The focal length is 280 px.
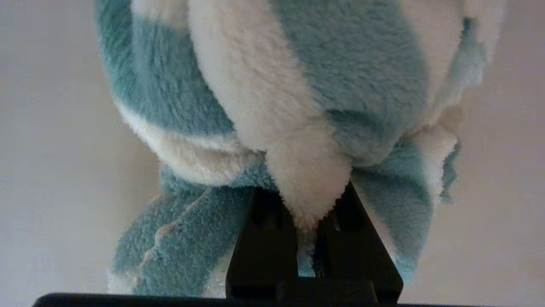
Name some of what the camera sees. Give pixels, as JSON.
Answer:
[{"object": "cloth", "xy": [298, 107]}]

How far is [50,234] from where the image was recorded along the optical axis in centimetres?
16.9

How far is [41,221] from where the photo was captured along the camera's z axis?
0.546 feet
